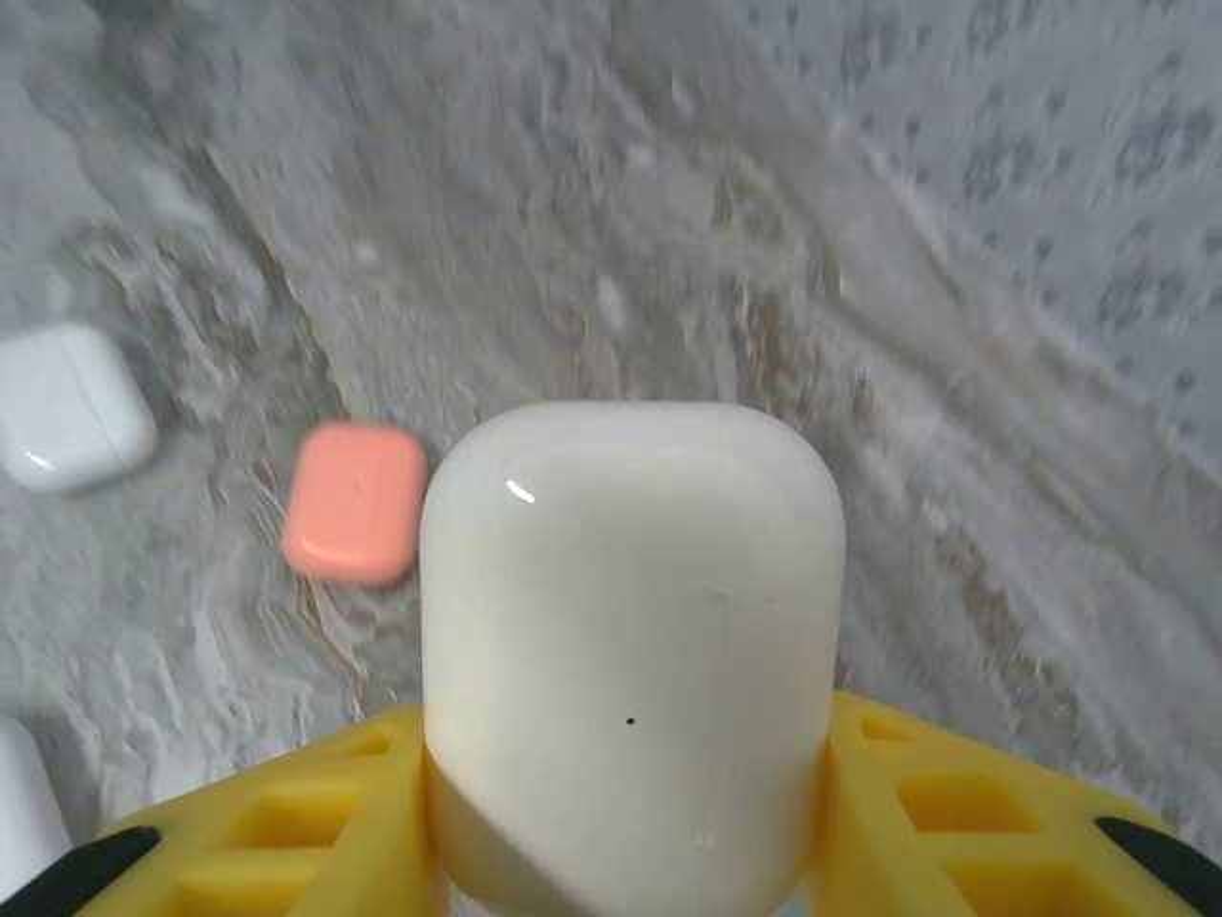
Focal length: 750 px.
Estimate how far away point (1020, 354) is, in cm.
43.7
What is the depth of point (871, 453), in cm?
36.4
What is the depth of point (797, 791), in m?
0.076
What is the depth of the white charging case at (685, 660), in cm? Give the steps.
Physical span ≈ 4.3 cm
Opposite edges: (424, 660), (833, 660)
Span in pixels = 833 - 424 = 409 px
Distance from the camera = focal length · physical span / span in pixels = 750 · 4.3 / 409 = 7.9 cm
